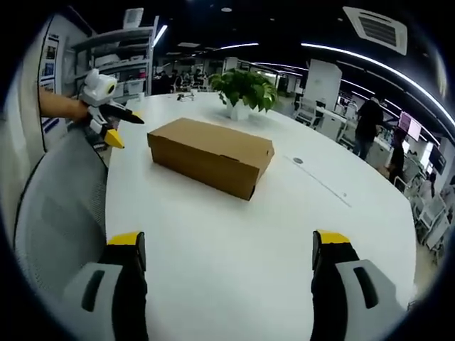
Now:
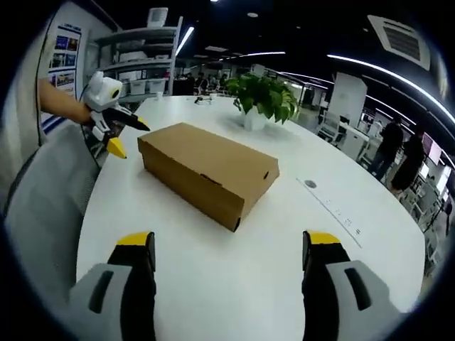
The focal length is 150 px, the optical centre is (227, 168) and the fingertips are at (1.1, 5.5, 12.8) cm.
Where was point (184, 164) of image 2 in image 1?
[200, 149]
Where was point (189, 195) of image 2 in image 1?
[202, 176]
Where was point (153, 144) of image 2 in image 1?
[166, 137]
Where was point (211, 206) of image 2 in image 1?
[227, 181]
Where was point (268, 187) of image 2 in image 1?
[268, 163]
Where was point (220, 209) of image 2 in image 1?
[235, 181]
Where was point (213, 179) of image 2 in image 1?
[230, 157]
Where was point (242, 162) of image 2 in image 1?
[247, 144]
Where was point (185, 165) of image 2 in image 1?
[202, 149]
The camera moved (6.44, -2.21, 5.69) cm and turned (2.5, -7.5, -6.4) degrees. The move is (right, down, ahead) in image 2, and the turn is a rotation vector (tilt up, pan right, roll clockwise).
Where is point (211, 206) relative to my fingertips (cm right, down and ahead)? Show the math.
In image 1: (227, 181)
Lens distortion: small
Corrected for the turn = (227, 181) rotated by (-2.5, 7.5, 6.4) degrees = (245, 189)
Disparity in x = 245 - 211 = 34 px
Pixels from centre = 245 - 227 = 18 px
Depth = (focal length × move right - pixels from centre × move ahead) / disparity = (150 × 6.44 - 18 × 5.69) / 34 = (966 - 102.42) / 34 = 863.58 / 34 = 25.4 cm
Right of the camera ≈ -2.9 cm
Down from the camera ≈ 6.7 cm
From the fingertips = (right, down, depth) - fingertips = (-2.9, 6.7, 25.4) - (1.1, 5.5, 12.8) = (-4.0, 1.2, 12.6) cm
Between the fingers? no
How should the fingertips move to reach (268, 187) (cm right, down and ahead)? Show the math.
In image 1: (268, 163)
Lens distortion: small
Corrected for the turn = (268, 163) rotated by (-2.5, 7.5, 6.4) degrees = (290, 175)
Disparity in x = 290 - 268 = 22 px
Pixels from centre = 290 - 227 = 63 px
Depth = (focal length × move right - pixels from centre × move ahead) / disparity = (150 × 6.44 - 63 × 5.69) / 22 = (966 - 358.47) / 22 = 607.53 / 22 = 27.6 cm
Right of the camera ≈ 7.7 cm
Down from the camera ≈ 3.6 cm
From the fingertips = (right, down, depth) - fingertips = (7.7, 3.6, 27.6) - (1.1, 5.5, 12.8) = (6.6, -1.9, 14.8) cm
Between the fingers? no
